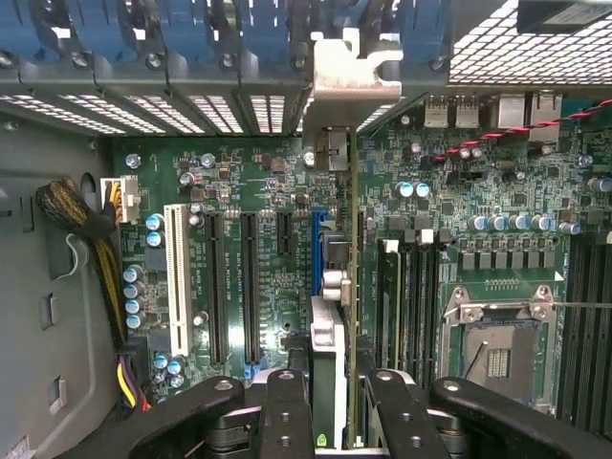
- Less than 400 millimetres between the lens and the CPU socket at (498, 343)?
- Yes.
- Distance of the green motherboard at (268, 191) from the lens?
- 219 millimetres.
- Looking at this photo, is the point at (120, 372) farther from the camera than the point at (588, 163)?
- No.
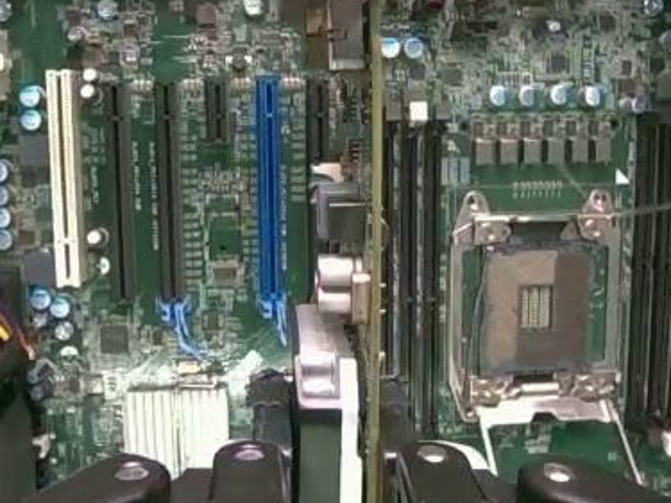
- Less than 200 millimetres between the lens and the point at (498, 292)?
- No.
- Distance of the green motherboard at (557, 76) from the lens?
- 301 millimetres.
